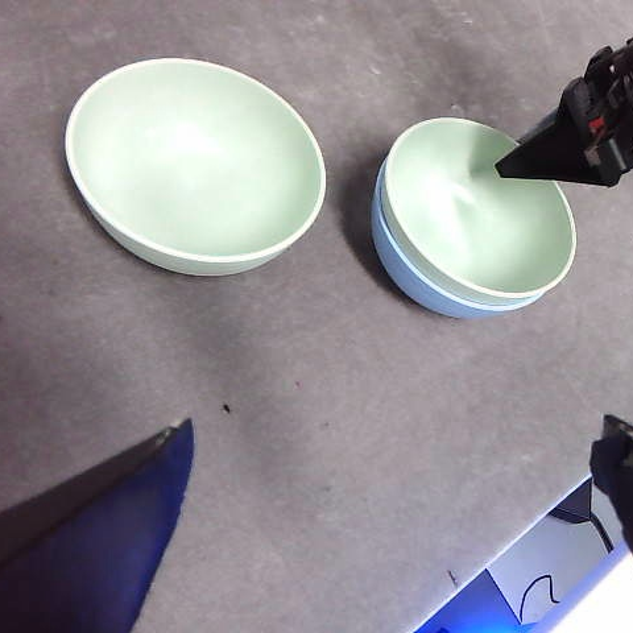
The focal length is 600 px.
The blue bowl at column 406, row 276: nearer than 600 millimeters to the end effector's fingertips?
Answer: yes
How far does the hand have to reach forward to get level with the top green bowl at column 488, row 236? Reply in plain English.
Answer: Around 334 millimeters forward.
Should the end effector go left or right so it's aligned with the top green bowl at column 488, row 236? Reply in plain English.
Answer: Right, I think.
